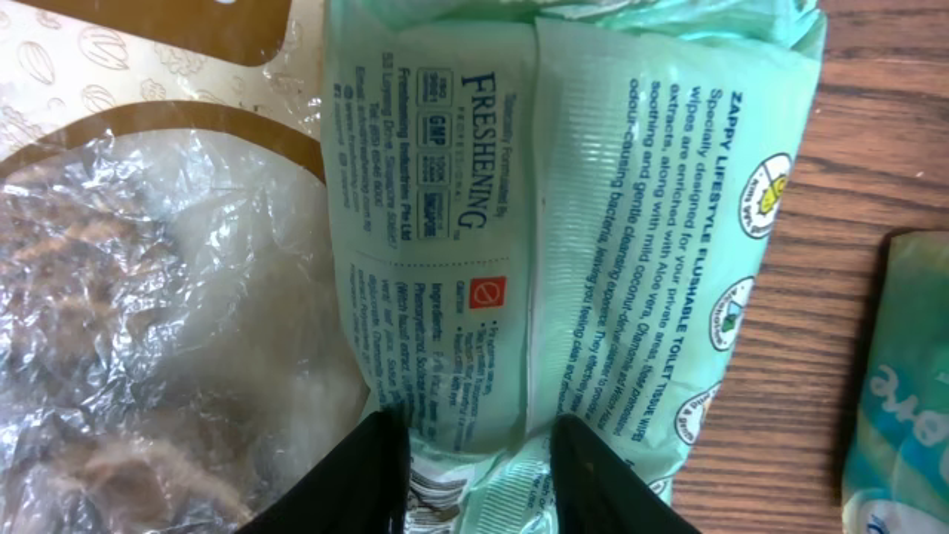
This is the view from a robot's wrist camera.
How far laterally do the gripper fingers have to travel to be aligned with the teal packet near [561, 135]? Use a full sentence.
For the fingers to line up with the teal packet near [561, 135], the hand should shift 14 millimeters right.
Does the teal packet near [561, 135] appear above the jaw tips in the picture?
Yes.
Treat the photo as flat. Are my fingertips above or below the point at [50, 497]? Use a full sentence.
The fingertips appear above the point at [50, 497] in the photo.
